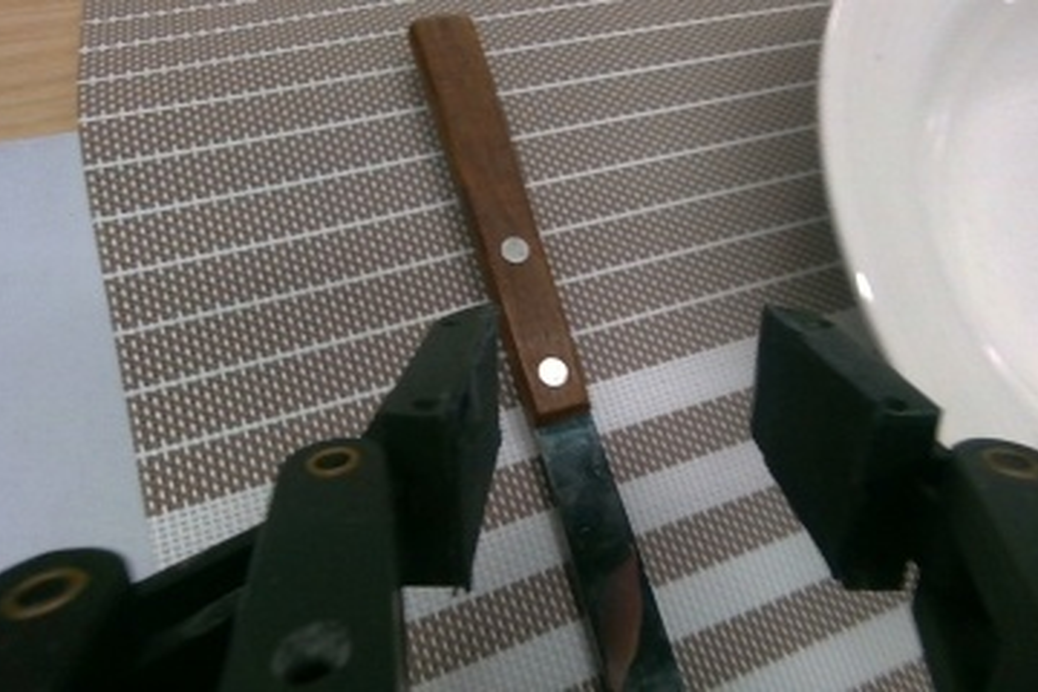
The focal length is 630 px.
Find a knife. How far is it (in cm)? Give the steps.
Position in the image: (612, 592)
Endpoints: (515, 365), (576, 346)
Span in the image = √((576 - 515)² + (365 - 346)²) = 64 px
Actual span ≈ 1.3 cm
Distance from the camera = focal length × actual span / span in the image = 630 × 1.3 / 64 = 12.8 cm
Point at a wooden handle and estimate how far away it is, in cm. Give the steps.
Position in the image: (448, 50)
Endpoints: (470, 225), (528, 207)
Span in the image = √((528 - 470)² + (225 - 207)²) = 61 px
Actual span ≈ 1.3 cm
Distance from the camera = focal length × actual span / span in the image = 630 × 1.3 / 61 = 13.4 cm
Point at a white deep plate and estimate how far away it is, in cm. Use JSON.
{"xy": [999, 102], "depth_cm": 16.9}
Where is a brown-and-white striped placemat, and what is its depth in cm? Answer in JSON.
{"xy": [278, 223], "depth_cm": 14.0}
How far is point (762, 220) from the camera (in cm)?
16.0
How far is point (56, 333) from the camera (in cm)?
12.6
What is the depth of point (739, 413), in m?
0.145
